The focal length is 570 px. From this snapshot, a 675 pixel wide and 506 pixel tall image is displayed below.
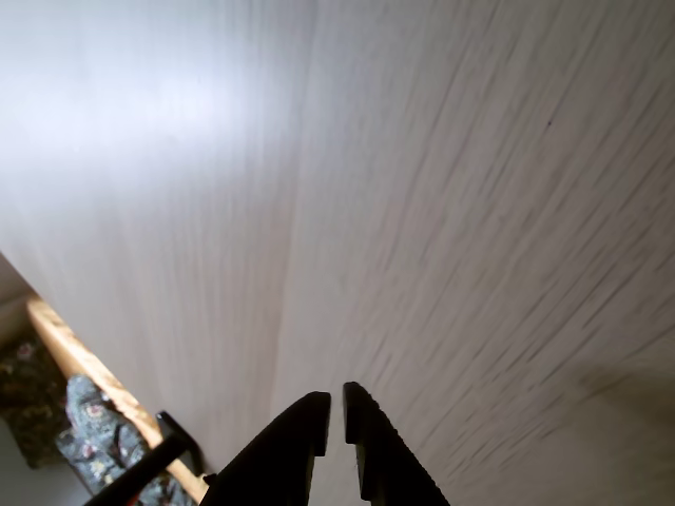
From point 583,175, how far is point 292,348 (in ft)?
0.606

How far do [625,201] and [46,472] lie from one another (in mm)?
1897

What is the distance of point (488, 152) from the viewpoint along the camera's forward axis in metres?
0.155

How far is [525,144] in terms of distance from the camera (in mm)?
146

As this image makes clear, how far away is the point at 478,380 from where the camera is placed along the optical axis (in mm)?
201

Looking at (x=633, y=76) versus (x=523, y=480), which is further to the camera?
(x=523, y=480)

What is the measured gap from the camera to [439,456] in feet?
0.776

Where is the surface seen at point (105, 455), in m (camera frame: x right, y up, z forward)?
(-0.567, -0.535, 1.380)

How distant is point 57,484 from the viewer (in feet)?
5.405

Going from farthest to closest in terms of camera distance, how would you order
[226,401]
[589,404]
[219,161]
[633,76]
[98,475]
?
1. [98,475]
2. [226,401]
3. [219,161]
4. [589,404]
5. [633,76]

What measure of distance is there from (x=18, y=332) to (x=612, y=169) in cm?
172.5

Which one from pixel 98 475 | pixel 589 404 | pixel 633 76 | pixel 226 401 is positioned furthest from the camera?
pixel 98 475

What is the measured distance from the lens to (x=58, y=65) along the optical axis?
0.322m

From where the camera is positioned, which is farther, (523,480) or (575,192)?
(523,480)

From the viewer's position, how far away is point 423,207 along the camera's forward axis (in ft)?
0.592

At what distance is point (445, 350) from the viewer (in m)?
0.206

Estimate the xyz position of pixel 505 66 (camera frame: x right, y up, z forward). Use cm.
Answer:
(4.3, 4.4, 14.0)

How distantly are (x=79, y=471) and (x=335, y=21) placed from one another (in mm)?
1629

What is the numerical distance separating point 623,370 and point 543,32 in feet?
0.313

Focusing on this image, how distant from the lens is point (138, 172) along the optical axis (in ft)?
1.029

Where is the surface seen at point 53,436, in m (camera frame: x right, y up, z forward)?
(-0.810, -0.567, 1.602)

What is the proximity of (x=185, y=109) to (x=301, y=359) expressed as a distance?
0.442ft

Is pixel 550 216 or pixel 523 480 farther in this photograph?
pixel 523 480
